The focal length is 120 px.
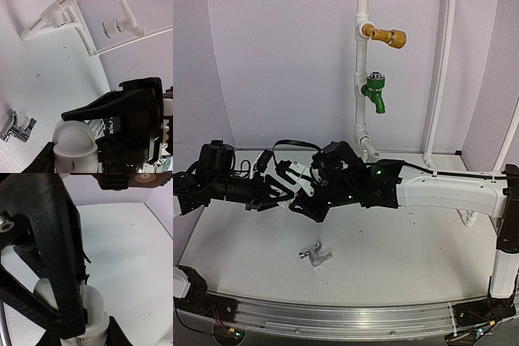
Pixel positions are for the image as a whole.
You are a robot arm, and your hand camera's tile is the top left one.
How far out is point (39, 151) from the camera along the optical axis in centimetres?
29.4

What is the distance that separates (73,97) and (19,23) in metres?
0.34

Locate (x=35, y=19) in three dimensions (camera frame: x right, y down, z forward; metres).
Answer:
(-0.186, -0.249, 0.380)

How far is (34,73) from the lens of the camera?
1.130 feet

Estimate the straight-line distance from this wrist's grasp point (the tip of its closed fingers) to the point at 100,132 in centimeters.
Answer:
50.9

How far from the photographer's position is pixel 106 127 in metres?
0.63

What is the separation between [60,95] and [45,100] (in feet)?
0.23

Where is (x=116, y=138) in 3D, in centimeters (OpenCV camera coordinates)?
(3.9, 6.6, 14.6)

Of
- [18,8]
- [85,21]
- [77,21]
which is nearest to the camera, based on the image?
[18,8]

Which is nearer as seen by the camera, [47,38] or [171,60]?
[47,38]

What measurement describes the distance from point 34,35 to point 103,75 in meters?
0.52

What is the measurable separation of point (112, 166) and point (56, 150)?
41 millimetres

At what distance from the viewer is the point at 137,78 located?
0.74 metres

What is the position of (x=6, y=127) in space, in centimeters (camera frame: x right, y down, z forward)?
(-18.9, 9.9, 23.7)

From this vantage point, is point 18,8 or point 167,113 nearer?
point 167,113

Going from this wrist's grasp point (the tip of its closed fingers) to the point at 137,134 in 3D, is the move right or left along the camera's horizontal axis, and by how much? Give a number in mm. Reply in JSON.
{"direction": "right", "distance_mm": 60}

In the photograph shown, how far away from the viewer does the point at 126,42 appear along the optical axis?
55.4cm

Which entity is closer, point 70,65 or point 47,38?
point 47,38

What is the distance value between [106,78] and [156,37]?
16.23 inches

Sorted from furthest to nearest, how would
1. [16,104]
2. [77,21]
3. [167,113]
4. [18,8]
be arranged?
1. [77,21]
2. [18,8]
3. [16,104]
4. [167,113]

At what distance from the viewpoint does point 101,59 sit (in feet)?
2.60

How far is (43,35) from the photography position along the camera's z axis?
1.316ft

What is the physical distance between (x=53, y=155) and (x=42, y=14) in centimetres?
29.1

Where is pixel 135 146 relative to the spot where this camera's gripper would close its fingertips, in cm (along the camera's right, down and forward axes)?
(5.7, 1.3, 1.7)

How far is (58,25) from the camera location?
9.90 inches

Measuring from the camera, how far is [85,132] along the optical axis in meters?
0.09

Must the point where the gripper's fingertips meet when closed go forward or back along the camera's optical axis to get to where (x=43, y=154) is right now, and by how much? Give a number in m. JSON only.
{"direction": "back", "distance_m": 0.026}
